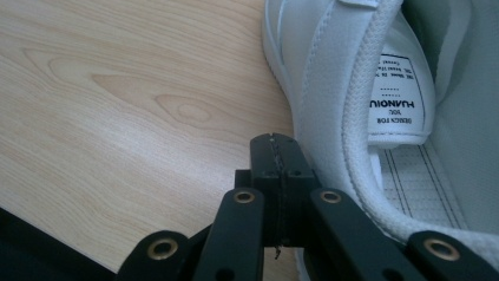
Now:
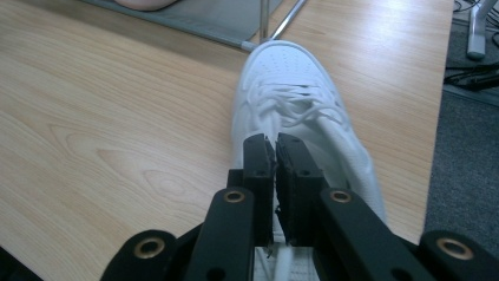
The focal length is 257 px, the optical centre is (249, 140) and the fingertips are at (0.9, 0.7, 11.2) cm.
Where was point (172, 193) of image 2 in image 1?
[196, 119]
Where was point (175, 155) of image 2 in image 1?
[193, 78]
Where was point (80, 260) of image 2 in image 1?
[84, 200]
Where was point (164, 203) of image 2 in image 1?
[187, 131]
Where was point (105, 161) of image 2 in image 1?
[103, 87]
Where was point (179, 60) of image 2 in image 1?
out of view
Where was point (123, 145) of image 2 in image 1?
[125, 70]
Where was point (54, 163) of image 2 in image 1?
[35, 91]
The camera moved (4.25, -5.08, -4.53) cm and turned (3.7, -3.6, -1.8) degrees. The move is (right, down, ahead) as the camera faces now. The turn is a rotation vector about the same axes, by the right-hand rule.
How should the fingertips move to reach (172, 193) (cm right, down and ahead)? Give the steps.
Match in image 1: (196, 119)
Lens distortion: small
Corrected for the turn = (196, 119) rotated by (-3.7, 3.6, 1.8) degrees = (213, 134)
Parallax in y = 134 - 193 = -59 px
Pixels from centre = 134 - 140 = -6 px
Depth = (focal length * move down - pixels from centre * move ahead) / parallax = (257 * (-5.08) - (-6) * (-4.53)) / (-59) = (-1305.56 - 27.18) / (-59) = -1332.74 / (-59) = 22.6 cm
Right of the camera = (x - centre x) * depth / focal length = (172 - 249) * 22.6 / 257 = -6.8 cm
Down from the camera = (y - centre y) * depth / focal length = (193 - 140) * 22.6 / 257 = 4.7 cm
From the fingertips = (right, down, depth) - fingertips = (-6.8, 4.7, 22.6) - (0.9, 0.7, 11.2) = (-7.7, 4.0, 11.4) cm
Between the fingers? no
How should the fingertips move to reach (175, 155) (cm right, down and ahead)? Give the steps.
Match in image 1: (193, 78)
Lens distortion: small
Corrected for the turn = (193, 78) rotated by (-3.7, 3.6, 1.8) degrees = (212, 94)
Parallax in y = 94 - 155 = -61 px
Pixels from centre = 94 - 140 = -46 px
Depth = (focal length * move down - pixels from centre * move ahead) / parallax = (257 * (-5.08) - (-46) * (-4.53)) / (-61) = (-1305.56 - 208.38) / (-61) = -1513.94 / (-61) = 24.8 cm
Right of the camera = (x - centre x) * depth / focal length = (175 - 249) * 24.8 / 257 = -7.1 cm
Down from the camera = (y - centre y) * depth / focal length = (155 - 140) * 24.8 / 257 = 1.4 cm
From the fingertips = (right, down, depth) - fingertips = (-7.1, 1.4, 24.8) - (0.9, 0.7, 11.2) = (-8.0, 0.7, 13.6) cm
Between the fingers? no
